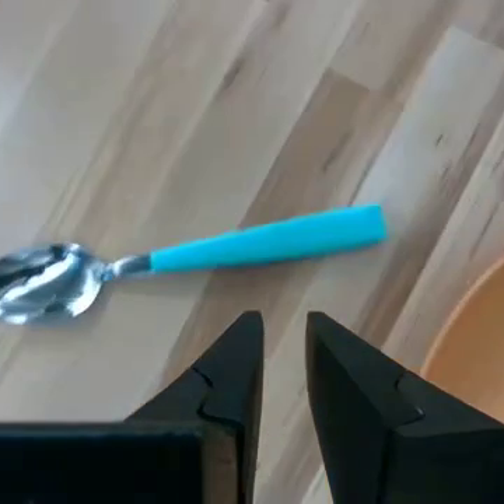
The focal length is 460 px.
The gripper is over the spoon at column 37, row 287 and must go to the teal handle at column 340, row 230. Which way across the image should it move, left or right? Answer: right
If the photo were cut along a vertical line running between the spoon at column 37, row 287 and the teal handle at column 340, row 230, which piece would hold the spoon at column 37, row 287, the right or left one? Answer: left
